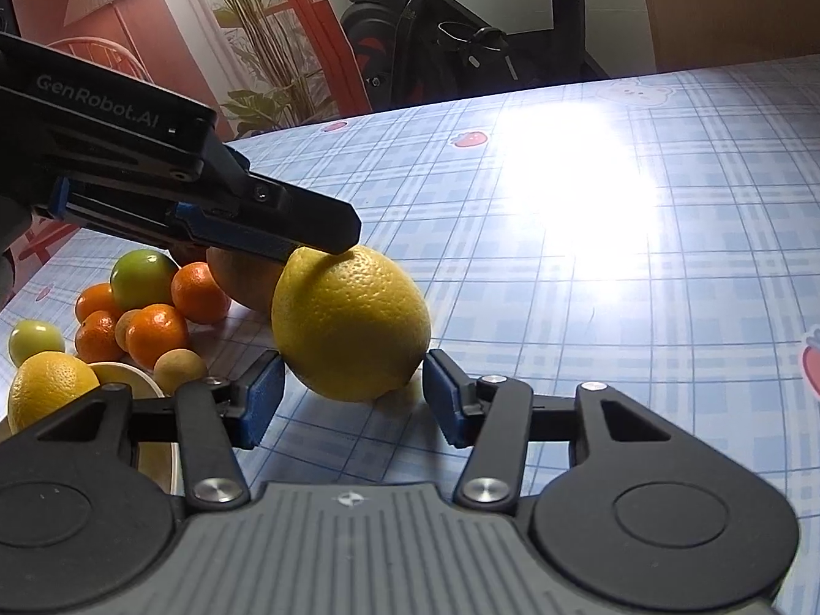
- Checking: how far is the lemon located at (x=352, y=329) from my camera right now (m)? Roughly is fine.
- It's 0.13 m away.
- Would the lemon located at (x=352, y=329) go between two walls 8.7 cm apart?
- yes
